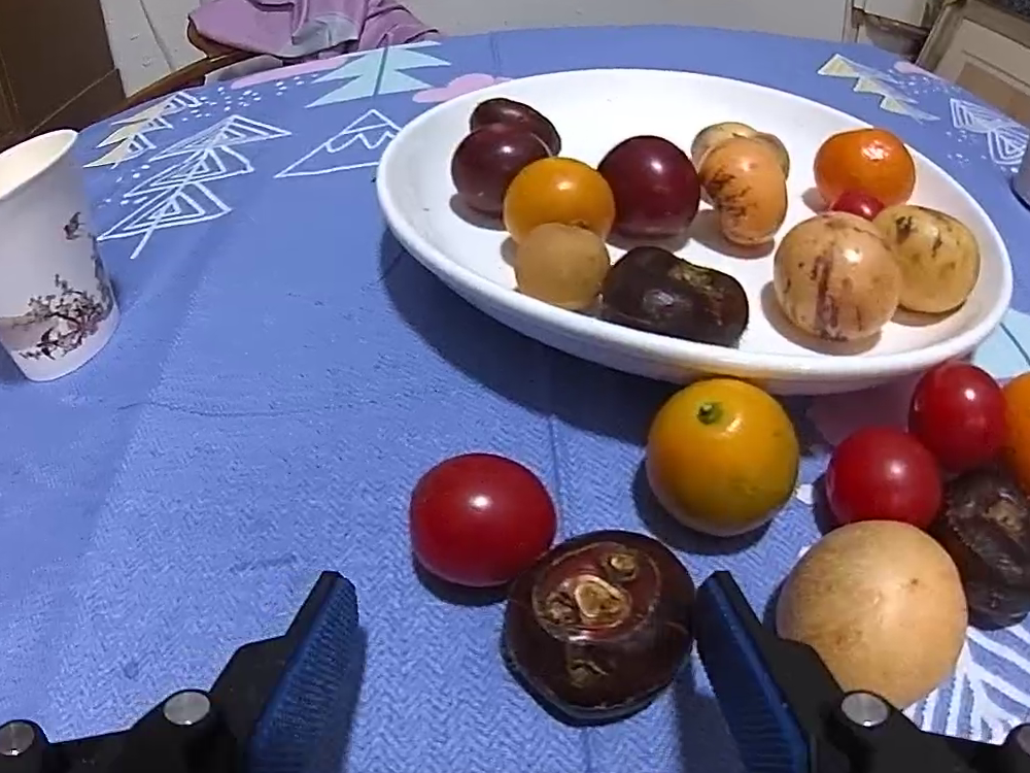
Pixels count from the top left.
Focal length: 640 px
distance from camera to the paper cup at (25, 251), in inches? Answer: It's 6.5 in away.
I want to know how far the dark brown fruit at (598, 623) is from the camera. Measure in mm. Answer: It's 117 mm away.
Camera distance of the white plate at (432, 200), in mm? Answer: Estimated at 241 mm.
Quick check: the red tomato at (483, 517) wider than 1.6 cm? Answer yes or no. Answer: Yes.
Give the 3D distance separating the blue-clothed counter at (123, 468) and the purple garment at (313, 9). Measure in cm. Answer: Close to 96.9 cm.
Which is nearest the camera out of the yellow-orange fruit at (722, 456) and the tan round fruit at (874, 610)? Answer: It's the tan round fruit.
